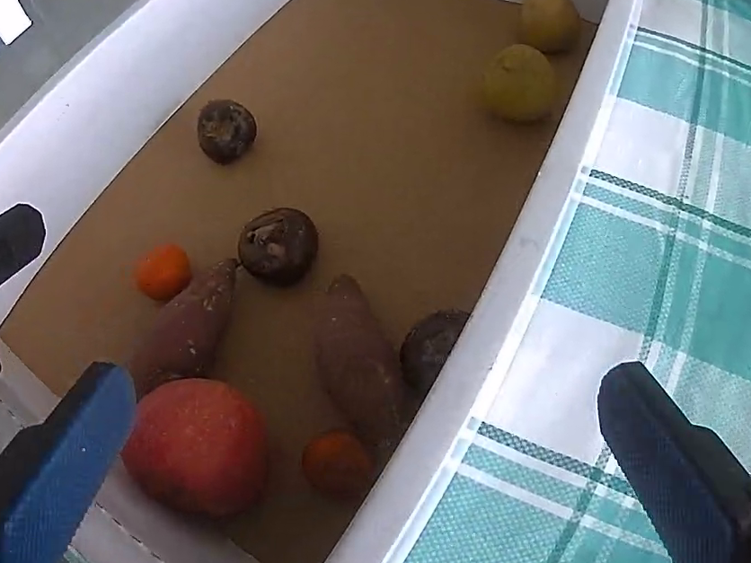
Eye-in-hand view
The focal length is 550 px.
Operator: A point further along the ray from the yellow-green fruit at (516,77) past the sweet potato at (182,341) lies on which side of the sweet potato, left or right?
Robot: left
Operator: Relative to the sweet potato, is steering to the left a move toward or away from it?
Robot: toward
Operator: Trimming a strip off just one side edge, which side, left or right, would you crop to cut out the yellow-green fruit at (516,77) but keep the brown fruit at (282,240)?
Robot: right
